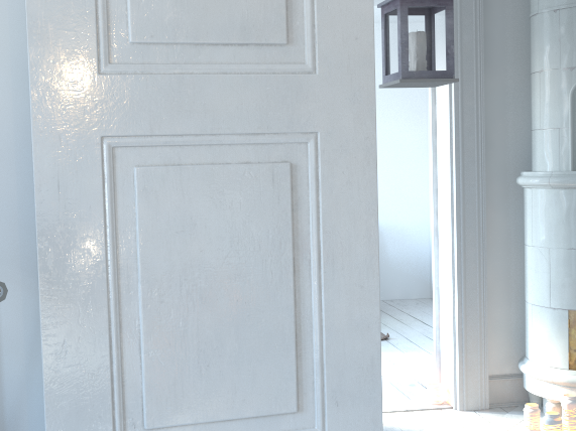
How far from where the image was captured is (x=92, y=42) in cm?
160

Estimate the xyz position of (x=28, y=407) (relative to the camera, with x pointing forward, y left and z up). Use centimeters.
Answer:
(177, 52, -38)

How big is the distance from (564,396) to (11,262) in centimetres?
353

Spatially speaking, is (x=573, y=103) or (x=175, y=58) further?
(x=573, y=103)

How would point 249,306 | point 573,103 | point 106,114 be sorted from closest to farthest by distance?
point 106,114
point 249,306
point 573,103

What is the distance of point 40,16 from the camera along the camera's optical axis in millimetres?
1566

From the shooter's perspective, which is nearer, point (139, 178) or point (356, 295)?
point (139, 178)

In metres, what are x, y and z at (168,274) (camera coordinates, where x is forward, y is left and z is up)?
(1.66, 0.22, -0.11)

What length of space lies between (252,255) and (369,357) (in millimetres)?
325

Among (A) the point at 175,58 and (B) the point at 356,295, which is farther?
(B) the point at 356,295

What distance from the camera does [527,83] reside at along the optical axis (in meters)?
5.12

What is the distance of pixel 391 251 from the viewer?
9166 millimetres

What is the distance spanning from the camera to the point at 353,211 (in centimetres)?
178

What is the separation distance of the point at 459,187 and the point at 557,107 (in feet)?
2.24

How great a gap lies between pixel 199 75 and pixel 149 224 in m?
0.29

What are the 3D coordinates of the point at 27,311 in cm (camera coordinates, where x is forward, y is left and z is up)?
(176, 52, -19)

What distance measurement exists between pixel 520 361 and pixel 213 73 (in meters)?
3.83

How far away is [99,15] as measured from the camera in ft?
5.25

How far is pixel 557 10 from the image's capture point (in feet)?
15.3

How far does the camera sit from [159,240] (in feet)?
5.42

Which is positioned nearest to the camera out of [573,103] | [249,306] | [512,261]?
[249,306]

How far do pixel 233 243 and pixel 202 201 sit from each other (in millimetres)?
100

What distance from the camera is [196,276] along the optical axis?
66.0 inches
